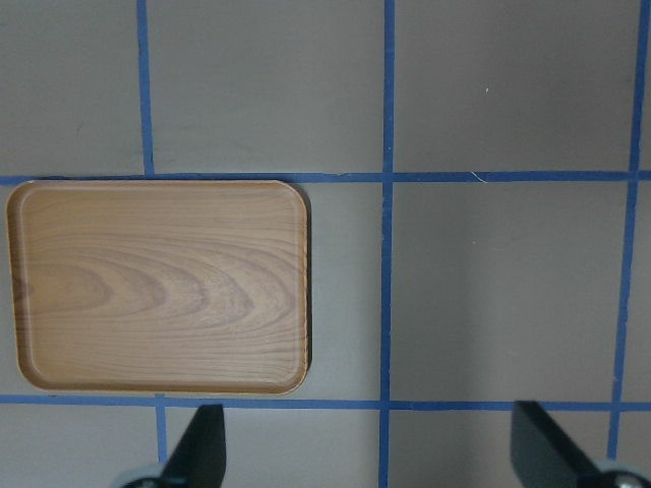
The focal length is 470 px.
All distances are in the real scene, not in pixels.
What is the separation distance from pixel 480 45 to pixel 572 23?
0.09 m

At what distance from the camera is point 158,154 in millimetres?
478

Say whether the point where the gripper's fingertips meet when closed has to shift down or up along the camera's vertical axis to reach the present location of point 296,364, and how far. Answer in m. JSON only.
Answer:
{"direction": "down", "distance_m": 0.068}

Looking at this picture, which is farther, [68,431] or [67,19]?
[68,431]

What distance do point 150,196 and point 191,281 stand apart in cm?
9.6

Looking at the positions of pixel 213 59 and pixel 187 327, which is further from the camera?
pixel 187 327

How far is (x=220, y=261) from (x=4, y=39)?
309 mm

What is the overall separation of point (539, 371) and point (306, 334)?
0.806ft

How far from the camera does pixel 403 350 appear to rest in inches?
19.44

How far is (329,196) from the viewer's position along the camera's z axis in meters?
0.48

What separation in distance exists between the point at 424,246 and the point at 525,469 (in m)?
0.35

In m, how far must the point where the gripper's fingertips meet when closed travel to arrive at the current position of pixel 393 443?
0.38

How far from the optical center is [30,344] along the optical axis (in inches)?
19.86

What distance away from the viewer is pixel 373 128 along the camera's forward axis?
468 mm

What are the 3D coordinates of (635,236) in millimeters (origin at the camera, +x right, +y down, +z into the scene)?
(307, -9, 471)

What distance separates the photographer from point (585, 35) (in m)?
0.45

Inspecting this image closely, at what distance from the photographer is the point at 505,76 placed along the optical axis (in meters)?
0.46

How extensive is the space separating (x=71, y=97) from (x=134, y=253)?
0.17 meters

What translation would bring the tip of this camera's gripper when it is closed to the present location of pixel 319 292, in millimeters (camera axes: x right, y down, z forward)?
(-21, -9, 329)

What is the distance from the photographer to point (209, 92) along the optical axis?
1.539 feet

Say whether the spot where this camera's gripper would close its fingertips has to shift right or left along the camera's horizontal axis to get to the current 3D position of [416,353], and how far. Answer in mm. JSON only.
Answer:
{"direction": "right", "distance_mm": 80}

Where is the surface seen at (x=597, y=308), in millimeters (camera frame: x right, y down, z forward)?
(275, 64, 481)

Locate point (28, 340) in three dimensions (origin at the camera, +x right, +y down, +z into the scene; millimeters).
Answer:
(-320, 101, 504)

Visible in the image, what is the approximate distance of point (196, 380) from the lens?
50.4 cm
